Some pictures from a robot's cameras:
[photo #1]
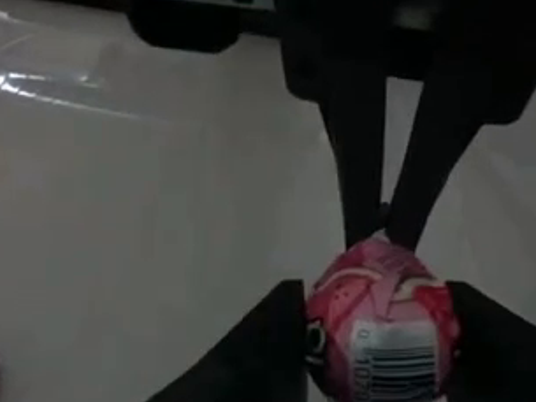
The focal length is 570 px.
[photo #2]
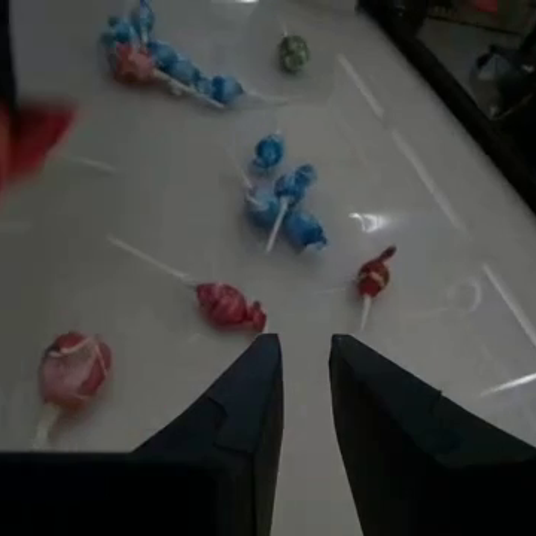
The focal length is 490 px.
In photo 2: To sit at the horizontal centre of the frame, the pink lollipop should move right.
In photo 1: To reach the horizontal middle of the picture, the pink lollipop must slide left.
